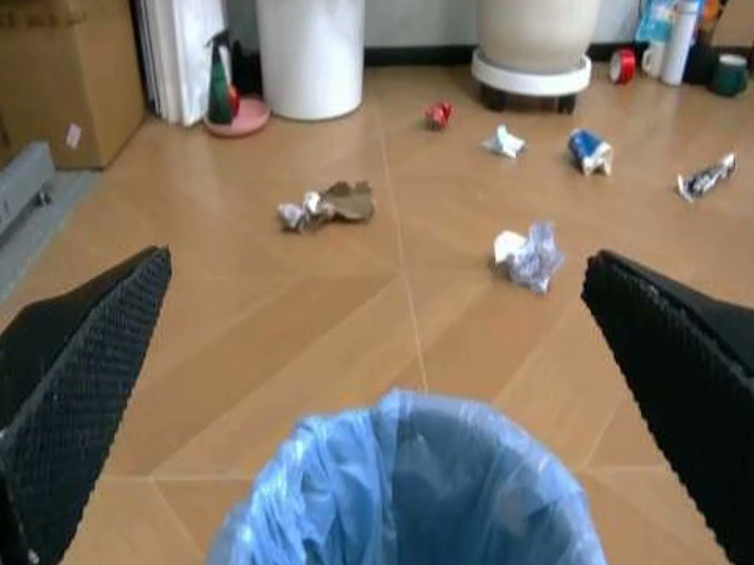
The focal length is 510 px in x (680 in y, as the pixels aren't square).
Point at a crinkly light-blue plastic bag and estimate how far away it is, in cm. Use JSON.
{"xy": [411, 493], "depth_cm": 43.8}
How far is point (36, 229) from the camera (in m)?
1.126
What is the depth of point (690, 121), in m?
1.565
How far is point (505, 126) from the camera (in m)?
1.540
